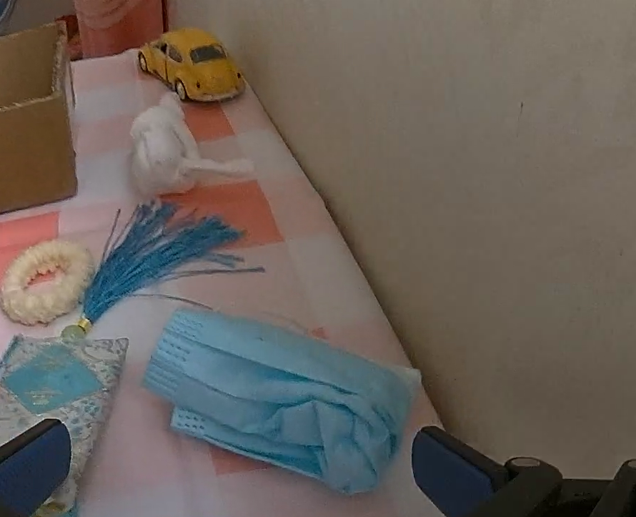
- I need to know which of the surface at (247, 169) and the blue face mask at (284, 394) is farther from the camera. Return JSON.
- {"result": "surface at (247, 169)"}
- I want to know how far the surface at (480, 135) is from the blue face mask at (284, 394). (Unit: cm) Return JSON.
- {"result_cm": 10.2}
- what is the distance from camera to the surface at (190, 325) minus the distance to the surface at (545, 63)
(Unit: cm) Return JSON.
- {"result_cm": 3.5}
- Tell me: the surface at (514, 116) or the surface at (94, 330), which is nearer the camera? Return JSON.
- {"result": "surface at (514, 116)"}
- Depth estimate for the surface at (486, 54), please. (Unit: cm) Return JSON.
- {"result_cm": 15.0}
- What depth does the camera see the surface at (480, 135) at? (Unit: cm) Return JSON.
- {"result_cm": 16.2}
